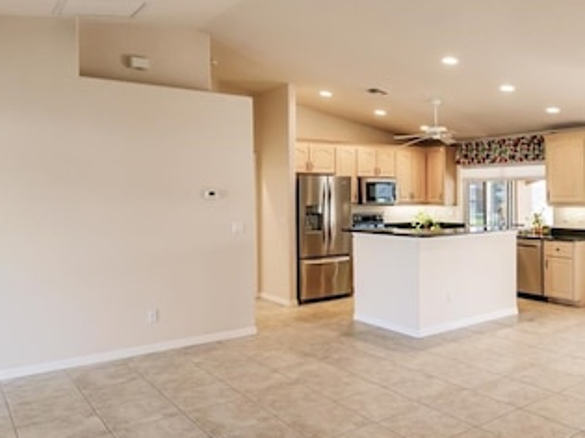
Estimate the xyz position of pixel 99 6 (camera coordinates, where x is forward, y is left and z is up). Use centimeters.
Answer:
(450, 154, 175)

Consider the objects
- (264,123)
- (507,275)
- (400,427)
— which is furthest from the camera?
(264,123)

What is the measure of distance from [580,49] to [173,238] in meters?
4.21

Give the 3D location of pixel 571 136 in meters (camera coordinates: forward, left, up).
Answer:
(6.73, -3.86, 1.14)

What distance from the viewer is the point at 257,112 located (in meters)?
7.83

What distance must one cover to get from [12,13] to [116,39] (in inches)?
39.2

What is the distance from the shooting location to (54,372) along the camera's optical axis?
193 inches

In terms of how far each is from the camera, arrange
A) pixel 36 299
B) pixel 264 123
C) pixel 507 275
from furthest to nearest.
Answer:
1. pixel 264 123
2. pixel 507 275
3. pixel 36 299

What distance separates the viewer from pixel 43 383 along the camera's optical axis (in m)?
4.65

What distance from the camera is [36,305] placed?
192 inches

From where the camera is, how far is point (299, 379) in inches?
173

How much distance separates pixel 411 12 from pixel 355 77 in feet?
7.02

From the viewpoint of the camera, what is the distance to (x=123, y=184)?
17.0 feet

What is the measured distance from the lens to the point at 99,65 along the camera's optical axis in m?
5.37

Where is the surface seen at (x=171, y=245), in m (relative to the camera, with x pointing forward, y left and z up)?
(5.45, 1.16, -0.26)

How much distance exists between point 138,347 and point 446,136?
4.00m

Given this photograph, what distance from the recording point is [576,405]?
3.51 m

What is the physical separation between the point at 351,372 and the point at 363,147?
4560mm

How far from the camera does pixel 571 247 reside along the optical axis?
21.7 ft

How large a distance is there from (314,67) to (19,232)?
351 centimetres

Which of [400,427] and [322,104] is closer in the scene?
[400,427]

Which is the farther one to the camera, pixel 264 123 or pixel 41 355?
pixel 264 123
